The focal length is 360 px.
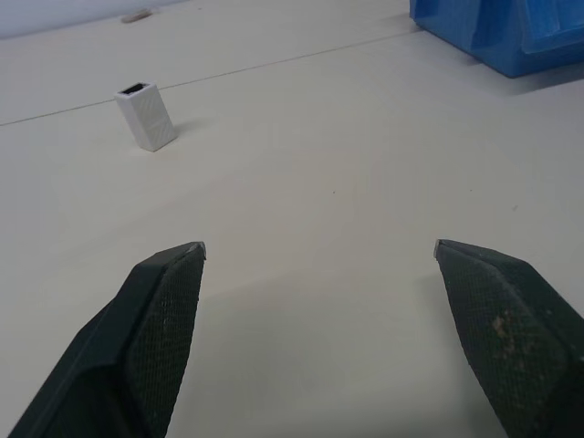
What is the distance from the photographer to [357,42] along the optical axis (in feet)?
0.991

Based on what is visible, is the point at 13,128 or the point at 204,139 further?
the point at 13,128

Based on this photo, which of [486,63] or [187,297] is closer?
[187,297]

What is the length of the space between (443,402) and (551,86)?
199 mm

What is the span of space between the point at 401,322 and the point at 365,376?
0.020 m

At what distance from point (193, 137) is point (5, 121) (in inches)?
7.83

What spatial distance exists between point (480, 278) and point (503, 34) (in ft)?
0.623

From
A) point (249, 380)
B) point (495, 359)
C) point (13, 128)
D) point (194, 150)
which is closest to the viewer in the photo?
point (495, 359)

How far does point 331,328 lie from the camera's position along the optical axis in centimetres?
11.2

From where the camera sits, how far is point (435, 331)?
0.104 meters

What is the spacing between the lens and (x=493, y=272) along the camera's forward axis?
2.91 inches

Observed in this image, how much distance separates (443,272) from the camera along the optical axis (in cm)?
9.7

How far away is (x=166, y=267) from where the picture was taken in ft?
0.253

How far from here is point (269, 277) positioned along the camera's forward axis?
12.8cm

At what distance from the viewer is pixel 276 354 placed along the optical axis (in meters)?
0.105

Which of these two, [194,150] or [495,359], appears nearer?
[495,359]

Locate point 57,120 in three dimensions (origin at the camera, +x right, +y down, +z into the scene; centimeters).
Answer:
(-18.4, -7.9, 28.0)

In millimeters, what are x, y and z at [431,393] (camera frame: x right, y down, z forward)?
(35, 44, 90)

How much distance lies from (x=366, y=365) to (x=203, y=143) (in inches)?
6.33

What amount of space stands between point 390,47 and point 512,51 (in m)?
0.101

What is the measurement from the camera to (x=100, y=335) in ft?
0.198

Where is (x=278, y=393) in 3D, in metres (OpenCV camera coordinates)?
(-0.004, 0.047, 0.096)

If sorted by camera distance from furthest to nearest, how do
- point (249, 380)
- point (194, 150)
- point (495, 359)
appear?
point (194, 150) → point (249, 380) → point (495, 359)
